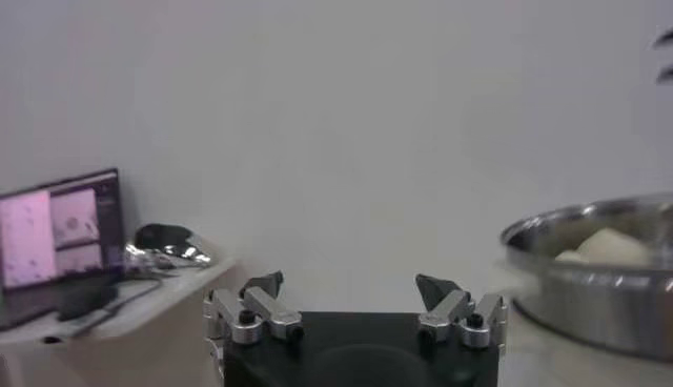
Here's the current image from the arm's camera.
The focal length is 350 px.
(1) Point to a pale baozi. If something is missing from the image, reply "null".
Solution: 611,246
